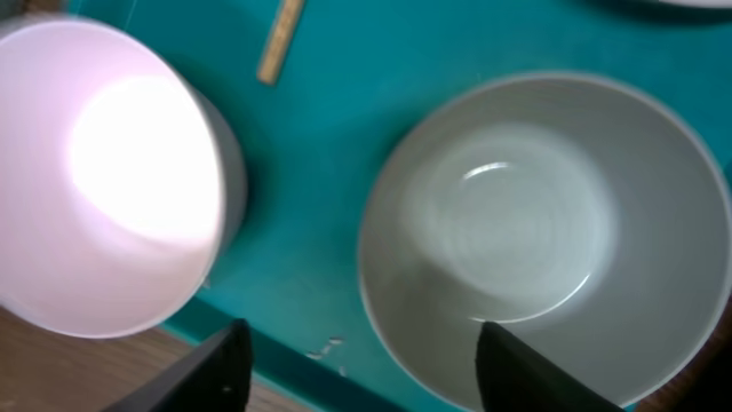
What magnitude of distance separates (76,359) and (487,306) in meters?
0.224

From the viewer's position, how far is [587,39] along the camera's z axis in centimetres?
15.5

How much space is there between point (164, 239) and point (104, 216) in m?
0.031

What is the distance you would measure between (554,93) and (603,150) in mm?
34

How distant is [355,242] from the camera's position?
7.00 inches

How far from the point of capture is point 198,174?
0.554 ft

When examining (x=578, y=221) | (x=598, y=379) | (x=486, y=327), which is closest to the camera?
(x=486, y=327)

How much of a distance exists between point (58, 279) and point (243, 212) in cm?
8.0

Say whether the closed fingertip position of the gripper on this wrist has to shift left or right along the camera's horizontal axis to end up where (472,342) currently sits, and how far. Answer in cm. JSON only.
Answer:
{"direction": "right", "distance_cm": 4.9}

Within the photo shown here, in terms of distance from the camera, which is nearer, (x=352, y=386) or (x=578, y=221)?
(x=578, y=221)

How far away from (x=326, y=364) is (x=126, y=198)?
0.125 meters

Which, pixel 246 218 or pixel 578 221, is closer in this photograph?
pixel 578 221

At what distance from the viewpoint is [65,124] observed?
0.533 feet

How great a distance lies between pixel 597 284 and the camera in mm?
156

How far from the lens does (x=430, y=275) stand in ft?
0.552

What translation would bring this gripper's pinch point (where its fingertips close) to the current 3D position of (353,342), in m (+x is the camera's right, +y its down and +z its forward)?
(-0.004, 0.034, 0.090)

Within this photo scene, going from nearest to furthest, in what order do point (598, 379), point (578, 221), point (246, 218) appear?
point (598, 379)
point (578, 221)
point (246, 218)

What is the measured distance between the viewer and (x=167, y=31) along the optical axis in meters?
0.172

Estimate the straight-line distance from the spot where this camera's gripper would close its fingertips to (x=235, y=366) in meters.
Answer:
0.031

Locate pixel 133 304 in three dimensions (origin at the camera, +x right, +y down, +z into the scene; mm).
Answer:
(-92, 40, 148)

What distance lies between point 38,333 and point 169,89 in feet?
0.535

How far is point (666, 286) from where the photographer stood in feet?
0.449

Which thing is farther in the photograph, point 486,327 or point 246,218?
point 246,218

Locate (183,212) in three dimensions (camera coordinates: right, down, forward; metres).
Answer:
(-0.082, 0.004, 0.170)

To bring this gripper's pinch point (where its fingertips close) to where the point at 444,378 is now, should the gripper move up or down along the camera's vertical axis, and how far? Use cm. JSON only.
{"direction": "down", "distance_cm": 3.5}

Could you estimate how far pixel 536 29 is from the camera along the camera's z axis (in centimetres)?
15.6

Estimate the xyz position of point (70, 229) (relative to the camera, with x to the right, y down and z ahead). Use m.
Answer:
(-0.134, 0.011, 0.168)
